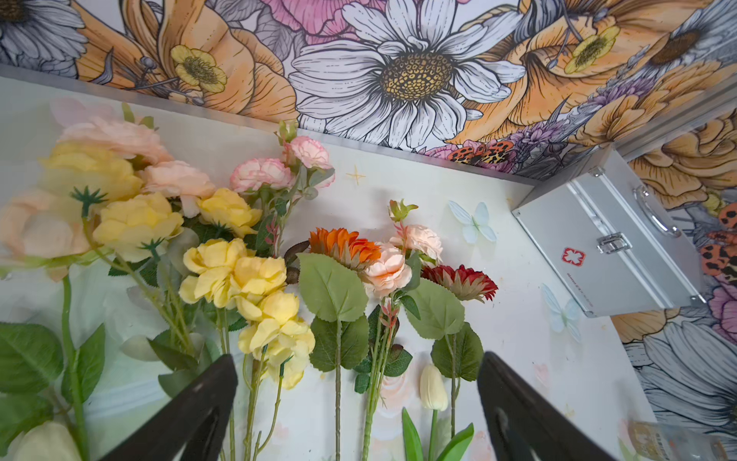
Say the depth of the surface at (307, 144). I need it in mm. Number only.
318

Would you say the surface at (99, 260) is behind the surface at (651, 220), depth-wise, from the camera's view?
Nope

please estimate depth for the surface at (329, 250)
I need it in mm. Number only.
283

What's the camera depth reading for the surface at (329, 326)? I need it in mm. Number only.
298

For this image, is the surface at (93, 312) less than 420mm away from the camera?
Yep

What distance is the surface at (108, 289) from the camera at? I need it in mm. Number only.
239

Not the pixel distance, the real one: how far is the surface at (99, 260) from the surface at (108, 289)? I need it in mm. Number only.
29

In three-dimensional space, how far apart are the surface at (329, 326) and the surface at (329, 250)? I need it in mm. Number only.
85

